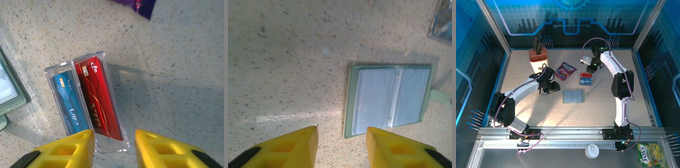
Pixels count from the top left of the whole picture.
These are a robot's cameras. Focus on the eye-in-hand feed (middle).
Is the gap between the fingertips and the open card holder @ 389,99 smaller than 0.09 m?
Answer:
No
